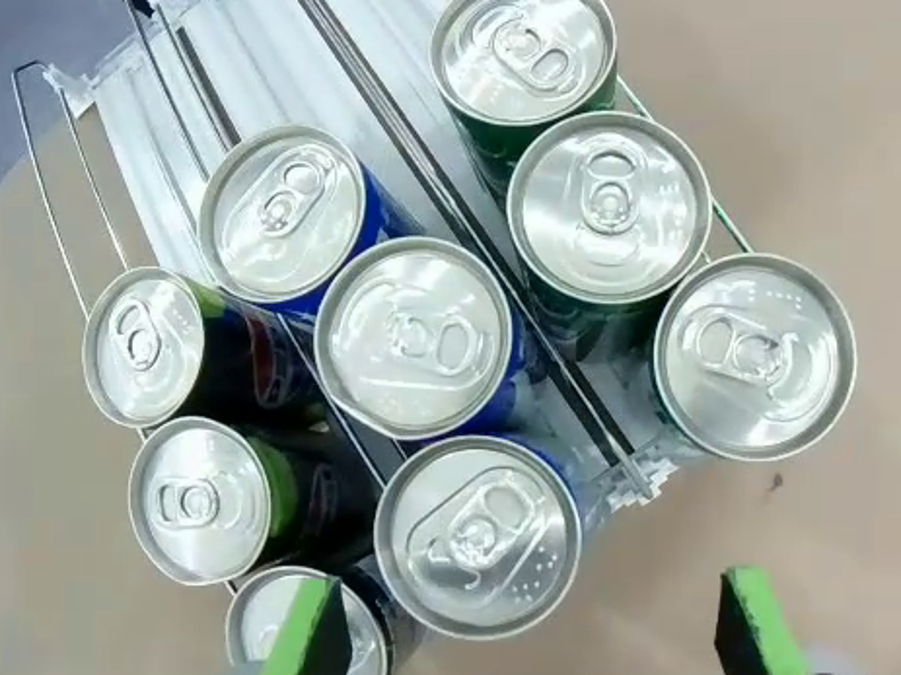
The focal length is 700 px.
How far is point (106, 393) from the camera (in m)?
0.201
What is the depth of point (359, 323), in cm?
17.8
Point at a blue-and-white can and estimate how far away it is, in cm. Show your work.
Position in the image: (425, 353)
Edges: (316, 351), (521, 325)
Apparent size = sqrt((521 - 316)^2 + (351 - 325)^2) = 207 px
Actual size ≈ 5.4 cm
Depth = focal length * actual size / apparent size = 700 * 5.4 / 207 = 18.3 cm
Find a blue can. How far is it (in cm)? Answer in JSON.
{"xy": [294, 207], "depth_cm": 18.1}
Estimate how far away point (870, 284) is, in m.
0.305
